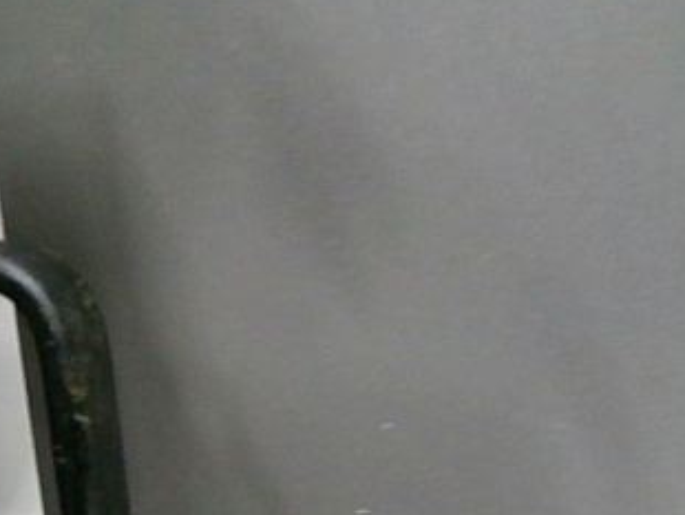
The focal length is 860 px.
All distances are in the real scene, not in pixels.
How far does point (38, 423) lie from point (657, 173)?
19.9 centimetres

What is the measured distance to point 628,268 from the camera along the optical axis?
27.7 centimetres

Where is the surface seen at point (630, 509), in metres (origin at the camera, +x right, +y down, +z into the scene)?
(0.099, 0.087, 0.283)

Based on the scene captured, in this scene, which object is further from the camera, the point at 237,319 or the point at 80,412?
the point at 237,319

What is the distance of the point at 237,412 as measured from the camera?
30.2 centimetres

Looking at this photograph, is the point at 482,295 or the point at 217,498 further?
the point at 217,498

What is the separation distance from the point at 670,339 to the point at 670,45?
9.4cm

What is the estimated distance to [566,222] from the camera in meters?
0.279

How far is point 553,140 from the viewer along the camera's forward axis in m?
0.278

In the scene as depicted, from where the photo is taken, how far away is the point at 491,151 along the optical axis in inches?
11.08

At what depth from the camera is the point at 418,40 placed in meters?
0.283

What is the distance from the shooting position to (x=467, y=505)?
292 mm

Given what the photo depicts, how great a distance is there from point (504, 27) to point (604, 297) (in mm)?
93

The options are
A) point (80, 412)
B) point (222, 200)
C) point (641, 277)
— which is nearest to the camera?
point (80, 412)

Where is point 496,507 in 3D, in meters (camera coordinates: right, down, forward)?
(0.054, 0.087, 0.290)

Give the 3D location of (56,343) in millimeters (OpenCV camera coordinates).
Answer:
(-44, 13, 134)

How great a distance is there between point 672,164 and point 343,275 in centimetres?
11.3

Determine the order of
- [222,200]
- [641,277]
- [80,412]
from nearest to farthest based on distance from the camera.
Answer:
[80,412], [641,277], [222,200]

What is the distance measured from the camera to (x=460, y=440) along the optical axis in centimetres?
29.0

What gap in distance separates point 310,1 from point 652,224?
0.436 ft

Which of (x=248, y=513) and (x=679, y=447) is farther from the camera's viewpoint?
(x=248, y=513)

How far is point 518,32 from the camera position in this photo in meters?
0.278

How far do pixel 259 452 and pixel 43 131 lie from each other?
0.134m
